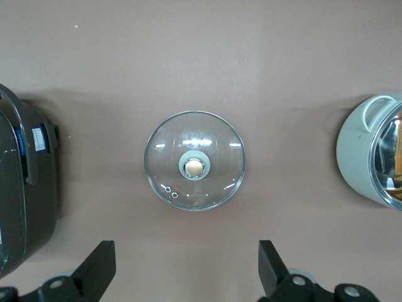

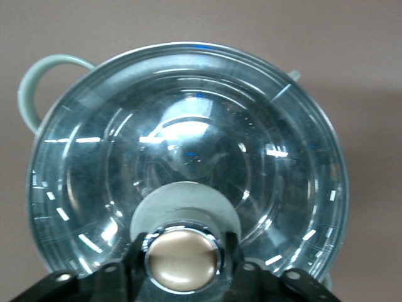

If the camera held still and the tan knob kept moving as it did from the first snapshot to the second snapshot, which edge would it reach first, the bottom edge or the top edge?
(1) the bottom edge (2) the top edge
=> 1
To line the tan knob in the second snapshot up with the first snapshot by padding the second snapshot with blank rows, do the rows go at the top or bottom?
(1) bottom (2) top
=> 1
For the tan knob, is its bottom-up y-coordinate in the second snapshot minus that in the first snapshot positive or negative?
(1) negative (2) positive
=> 1
